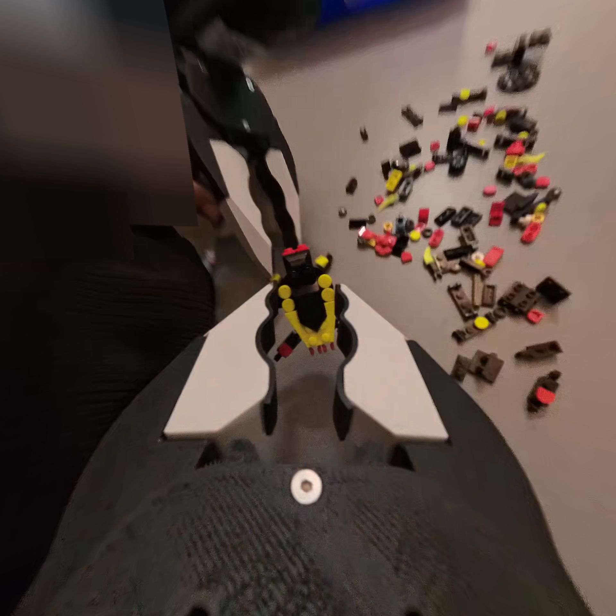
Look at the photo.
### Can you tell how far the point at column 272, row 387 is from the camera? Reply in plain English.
The distance between the camera and the point at column 272, row 387 comes out to 74 mm.

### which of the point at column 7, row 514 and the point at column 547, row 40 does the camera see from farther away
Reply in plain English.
Measured from the camera, the farther of the point at column 7, row 514 and the point at column 547, row 40 is the point at column 547, row 40.

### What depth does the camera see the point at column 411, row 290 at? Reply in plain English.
The distance between the camera and the point at column 411, row 290 comes out to 205 mm.

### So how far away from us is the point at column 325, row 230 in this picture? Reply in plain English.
Looking through the camera, the point at column 325, row 230 is about 249 mm away.

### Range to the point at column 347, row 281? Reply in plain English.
From where the picture was taken, the point at column 347, row 281 is about 225 mm away.

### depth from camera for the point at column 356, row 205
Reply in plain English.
The range from the camera to the point at column 356, row 205 is 248 mm.

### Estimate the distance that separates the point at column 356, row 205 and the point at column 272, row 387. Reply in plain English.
distance from the point at column 356, row 205 to the point at column 272, row 387 is roughly 219 mm

